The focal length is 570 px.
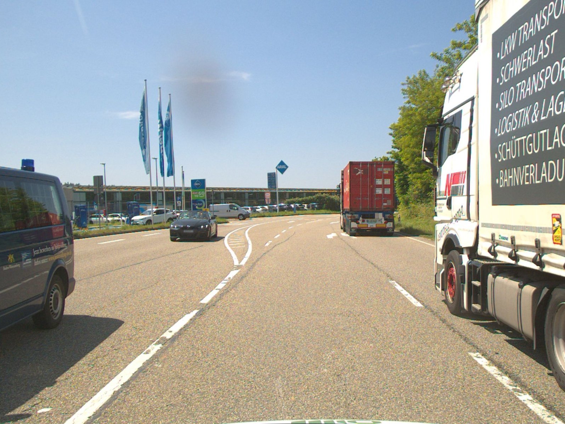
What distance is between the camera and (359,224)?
30.1 m

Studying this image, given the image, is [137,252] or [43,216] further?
[137,252]

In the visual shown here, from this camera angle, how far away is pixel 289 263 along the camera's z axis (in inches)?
634

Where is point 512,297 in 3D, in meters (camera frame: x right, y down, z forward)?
(2.47, 0.87, 6.02)

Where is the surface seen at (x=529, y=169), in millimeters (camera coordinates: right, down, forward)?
(2345, -385, 5315)

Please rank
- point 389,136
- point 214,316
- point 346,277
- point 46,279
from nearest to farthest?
1. point 46,279
2. point 214,316
3. point 346,277
4. point 389,136

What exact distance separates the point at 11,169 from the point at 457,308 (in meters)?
6.09

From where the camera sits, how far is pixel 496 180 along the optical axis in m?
6.57

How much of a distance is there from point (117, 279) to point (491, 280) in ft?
26.6

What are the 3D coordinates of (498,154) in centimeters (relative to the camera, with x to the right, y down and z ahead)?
(245, -62, 637)

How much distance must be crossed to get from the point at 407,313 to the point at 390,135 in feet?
169

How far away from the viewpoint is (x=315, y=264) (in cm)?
1593

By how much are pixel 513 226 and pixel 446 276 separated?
10.2ft

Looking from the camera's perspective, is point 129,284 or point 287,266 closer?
point 129,284

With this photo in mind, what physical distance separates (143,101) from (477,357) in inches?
1506

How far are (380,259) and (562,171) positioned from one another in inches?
534

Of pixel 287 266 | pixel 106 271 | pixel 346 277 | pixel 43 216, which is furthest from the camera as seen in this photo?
pixel 287 266

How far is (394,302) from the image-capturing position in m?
9.44

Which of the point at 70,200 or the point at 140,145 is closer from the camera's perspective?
the point at 70,200

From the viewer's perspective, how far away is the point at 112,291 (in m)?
10.6

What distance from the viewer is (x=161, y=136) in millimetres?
43487

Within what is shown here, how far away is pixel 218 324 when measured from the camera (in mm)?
7566

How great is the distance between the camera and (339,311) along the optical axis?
853 cm
